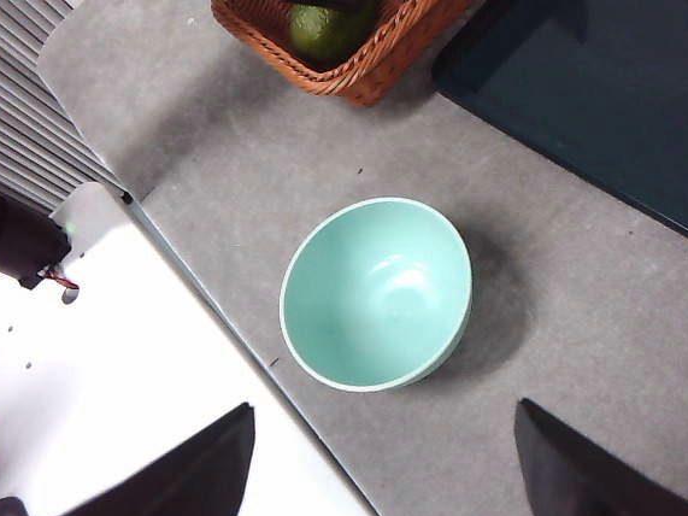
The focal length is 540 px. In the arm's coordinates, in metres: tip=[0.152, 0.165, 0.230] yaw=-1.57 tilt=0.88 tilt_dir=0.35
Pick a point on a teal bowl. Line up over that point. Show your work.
Teal bowl: pixel (375, 293)
Going straight down, the gripper lands at: (528, 494)
Offset right in the picture ≈ -0.086 m
Offset up in the picture ≈ 0.127 m
Picture right, in the arm's axes = (cos(yaw), sin(yaw)) = (cos(-1.57), sin(-1.57)) = (0.001, -1.000)
Picture up, in the arm's axes = (-sin(yaw), cos(yaw)) = (1.000, 0.001)
Move = offset right * picture right + offset up * picture up = -0.086 * (0.001, -1.000) + 0.127 * (1.000, 0.001) = (0.127, 0.086) m
Target = tip + move = (0.152, 0.165) + (0.127, 0.086) = (0.279, 0.251) m
Distance to move = sqrt(0.127^2 + 0.086^2) = 0.153 m
Lined up already (within 0.02 m)? 0.153 >= 0.02, so no
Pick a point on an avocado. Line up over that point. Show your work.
Avocado: pixel (328, 27)
Going straight down, the gripper lands at: (528, 494)
Offset right in the picture ≈ -0.107 m
Offset up in the picture ≈ 0.334 m
Picture right, in the arm's axes = (cos(yaw), sin(yaw)) = (cos(-1.57), sin(-1.57)) = (0.001, -1.000)
Picture up, in the arm's axes = (-sin(yaw), cos(yaw)) = (1.000, 0.001)
Move = offset right * picture right + offset up * picture up = -0.107 * (0.001, -1.000) + 0.334 * (1.000, 0.001) = (0.334, 0.107) m
Target = tip + move = (0.152, 0.165) + (0.334, 0.107) = (0.486, 0.272) m
Distance to move = sqrt(0.334^2 + 0.107^2) = 0.351 m
Lined up already (within 0.02 m)? 0.351 >= 0.02, so no
